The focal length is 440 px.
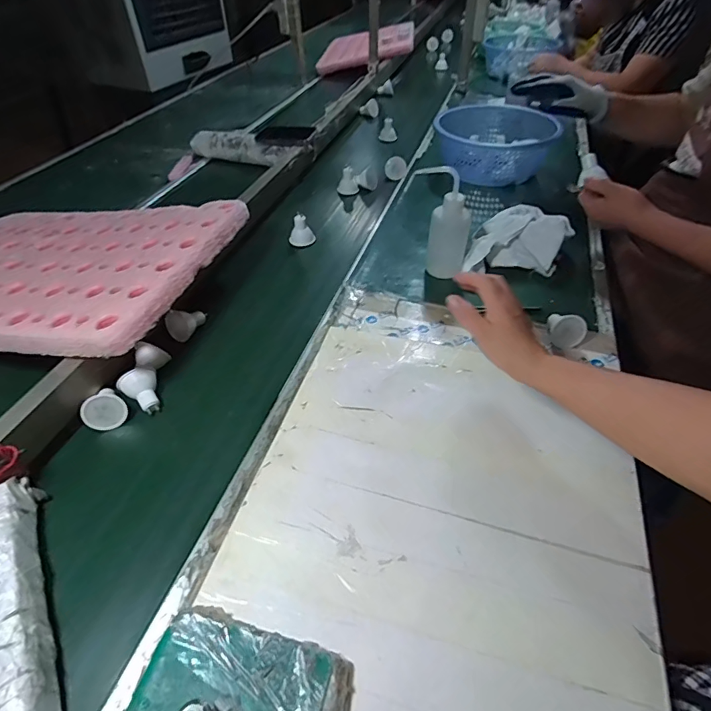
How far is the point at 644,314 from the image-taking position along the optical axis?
762mm

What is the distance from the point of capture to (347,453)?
51.4cm

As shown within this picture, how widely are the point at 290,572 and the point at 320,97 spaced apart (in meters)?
1.830

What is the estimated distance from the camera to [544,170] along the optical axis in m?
1.017

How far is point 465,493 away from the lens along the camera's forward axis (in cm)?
47.8

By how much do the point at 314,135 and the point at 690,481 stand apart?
3.451 feet

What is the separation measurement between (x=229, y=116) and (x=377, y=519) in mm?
1451

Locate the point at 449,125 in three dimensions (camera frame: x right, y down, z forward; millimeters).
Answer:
(235, -580, 1118)

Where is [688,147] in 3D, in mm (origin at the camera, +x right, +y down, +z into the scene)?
(558, -349, 744)

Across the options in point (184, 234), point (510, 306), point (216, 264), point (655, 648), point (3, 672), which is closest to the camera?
point (3, 672)

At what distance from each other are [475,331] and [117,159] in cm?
114.9

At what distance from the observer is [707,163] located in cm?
69.3

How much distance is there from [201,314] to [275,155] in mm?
615

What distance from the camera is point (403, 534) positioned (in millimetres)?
444

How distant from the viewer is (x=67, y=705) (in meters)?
0.356

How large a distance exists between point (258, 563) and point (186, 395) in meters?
0.251

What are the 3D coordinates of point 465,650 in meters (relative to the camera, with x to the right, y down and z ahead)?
(0.093, 0.248, 0.373)

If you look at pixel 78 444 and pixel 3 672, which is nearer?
pixel 3 672

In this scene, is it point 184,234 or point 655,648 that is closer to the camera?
point 655,648

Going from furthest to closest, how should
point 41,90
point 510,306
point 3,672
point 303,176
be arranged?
point 41,90, point 303,176, point 510,306, point 3,672

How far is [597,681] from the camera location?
1.168 ft

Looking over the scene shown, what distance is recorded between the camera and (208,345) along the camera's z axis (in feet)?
2.128
